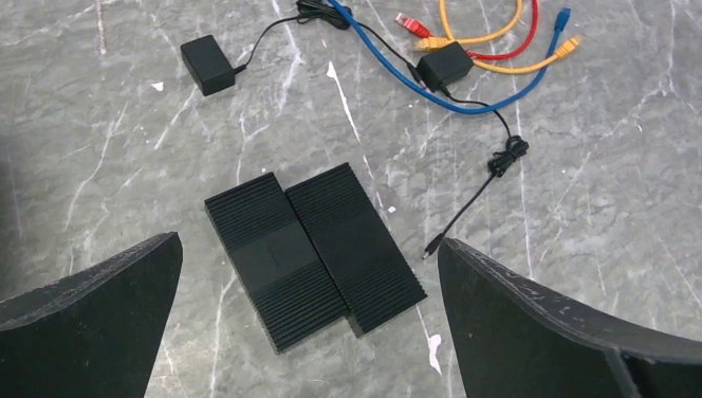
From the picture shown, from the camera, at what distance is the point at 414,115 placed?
1.605 ft

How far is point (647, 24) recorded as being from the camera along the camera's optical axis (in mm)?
619

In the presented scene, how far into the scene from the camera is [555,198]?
1.601 feet

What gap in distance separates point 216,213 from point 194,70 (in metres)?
0.149

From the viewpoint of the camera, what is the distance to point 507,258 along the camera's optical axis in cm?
45.2

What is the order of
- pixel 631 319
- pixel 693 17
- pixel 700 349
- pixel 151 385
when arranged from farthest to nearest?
pixel 693 17, pixel 631 319, pixel 151 385, pixel 700 349

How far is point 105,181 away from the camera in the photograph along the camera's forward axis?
396mm

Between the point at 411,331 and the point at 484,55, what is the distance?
32.1cm

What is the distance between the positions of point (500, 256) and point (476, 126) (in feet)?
0.470

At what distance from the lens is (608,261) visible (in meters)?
0.474

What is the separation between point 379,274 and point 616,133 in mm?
347

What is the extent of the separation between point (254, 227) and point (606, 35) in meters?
0.516

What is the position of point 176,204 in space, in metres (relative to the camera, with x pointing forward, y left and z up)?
(0.402, 0.157, -0.005)

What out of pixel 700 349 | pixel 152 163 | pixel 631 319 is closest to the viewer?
pixel 700 349

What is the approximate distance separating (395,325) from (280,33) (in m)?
0.326

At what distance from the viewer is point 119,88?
43.0 cm

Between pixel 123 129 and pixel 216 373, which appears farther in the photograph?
pixel 123 129

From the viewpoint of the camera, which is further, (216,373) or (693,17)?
(693,17)

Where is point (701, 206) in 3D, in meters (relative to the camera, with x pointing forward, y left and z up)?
(0.524, -0.389, -0.009)

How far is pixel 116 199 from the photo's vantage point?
0.392m

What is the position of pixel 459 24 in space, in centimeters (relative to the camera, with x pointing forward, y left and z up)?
(54.9, -12.9, 20.9)

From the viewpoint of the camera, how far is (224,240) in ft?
1.226

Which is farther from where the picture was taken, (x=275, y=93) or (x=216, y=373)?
(x=275, y=93)
